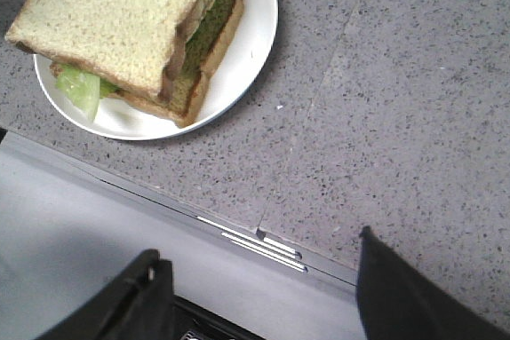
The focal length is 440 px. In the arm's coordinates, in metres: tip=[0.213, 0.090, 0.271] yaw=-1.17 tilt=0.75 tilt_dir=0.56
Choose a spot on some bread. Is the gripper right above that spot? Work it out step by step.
Bread: pixel (99, 22)
Going straight down, the gripper lands at: (326, 328)
Gap right in the picture ≈ -0.111 m
Gap up in the picture ≈ 0.166 m
Picture right, in the arm's axes = (cos(yaw), sin(yaw)) = (cos(-1.17), sin(-1.17)) = (0.390, -0.921)
Picture up, in the arm's axes = (-sin(yaw), cos(yaw)) = (0.921, 0.390)
Move = gap right * picture right + gap up * picture up = -0.111 * (0.390, -0.921) + 0.166 * (0.921, 0.390) = (0.110, 0.167) m
Goal = tip + move = (0.213, 0.090) + (0.110, 0.167) = (0.323, 0.257) m
Length of the move = sqrt(0.110^2 + 0.167^2) = 0.200 m
Lined up (within 0.02 m)? 0.200 >= 0.02, so no
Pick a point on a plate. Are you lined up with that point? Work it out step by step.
Plate: pixel (117, 120)
Going straight down, the gripper lands at: (326, 328)
Gap right in the picture ≈ -0.127 m
Gap up in the picture ≈ 0.132 m
Picture right, in the arm's axes = (cos(yaw), sin(yaw)) = (cos(-1.17), sin(-1.17)) = (0.390, -0.921)
Picture up, in the arm's axes = (-sin(yaw), cos(yaw)) = (0.921, 0.390)
Move = gap right * picture right + gap up * picture up = -0.127 * (0.390, -0.921) + 0.132 * (0.921, 0.390) = (0.072, 0.168) m
Goal = tip + move = (0.213, 0.090) + (0.072, 0.168) = (0.285, 0.258) m
Length of the move = sqrt(0.072^2 + 0.168^2) = 0.183 m
Lined up (within 0.02 m)? 0.183 >= 0.02, so no
